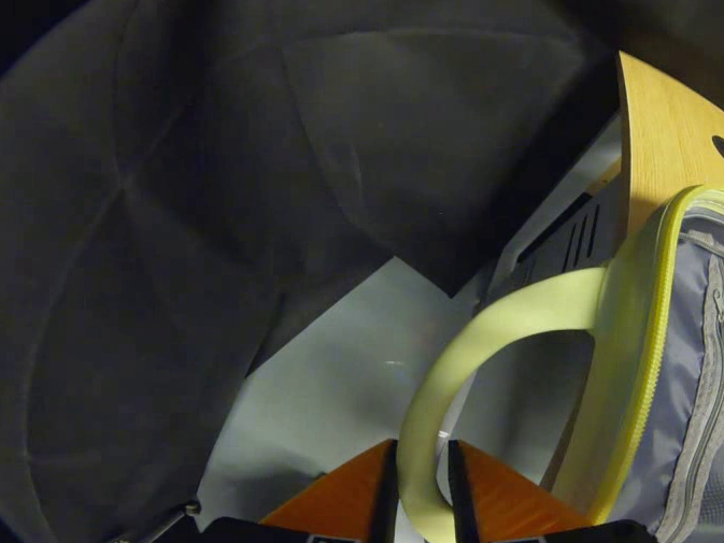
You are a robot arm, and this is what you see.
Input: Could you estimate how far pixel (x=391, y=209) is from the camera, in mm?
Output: 581 mm
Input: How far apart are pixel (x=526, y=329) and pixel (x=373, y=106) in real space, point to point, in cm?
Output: 34.5 cm
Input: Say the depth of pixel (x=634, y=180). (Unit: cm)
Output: 16.1 cm
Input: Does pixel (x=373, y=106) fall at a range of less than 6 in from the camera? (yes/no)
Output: no
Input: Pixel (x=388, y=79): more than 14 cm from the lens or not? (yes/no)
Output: yes
